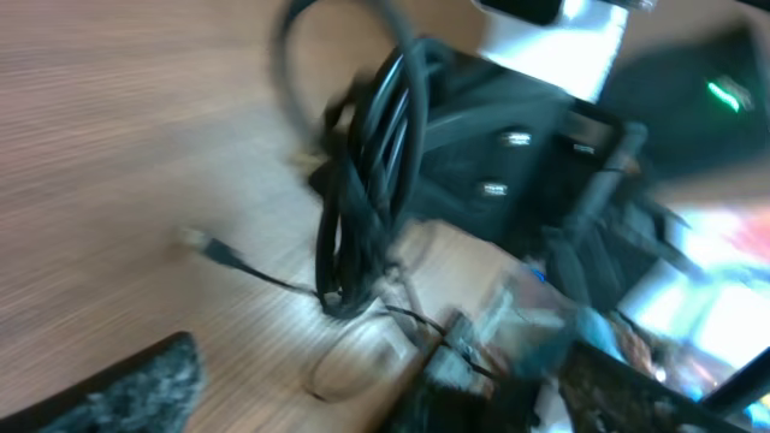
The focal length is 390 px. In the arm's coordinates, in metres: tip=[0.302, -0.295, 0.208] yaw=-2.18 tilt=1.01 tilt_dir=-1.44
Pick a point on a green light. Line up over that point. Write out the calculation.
Green light: at (720, 94)
Where the gripper would land: (107, 305)
Error right in the picture ≈ 0.144 m
Error up in the picture ≈ 0.102 m
Picture right, in the arm's axes = (cos(yaw), sin(yaw)) = (cos(-2.18), sin(-2.18)) = (-0.572, -0.820)
Picture up, in the arm's axes = (-sin(yaw), cos(yaw)) = (0.820, -0.572)
Move = error right × picture right + error up × picture up = 0.144 × (-0.572, -0.820) + 0.102 × (0.820, -0.572) = (0.001, -0.176) m
Goal = tip + move = (0.302, -0.295) + (0.001, -0.176) = (0.303, -0.471) m
Distance to move = √(0.001² + (-0.176)²) = 0.176 m
Lined up before the move (within 0.02 m)? 0.176 ≥ 0.02, so no
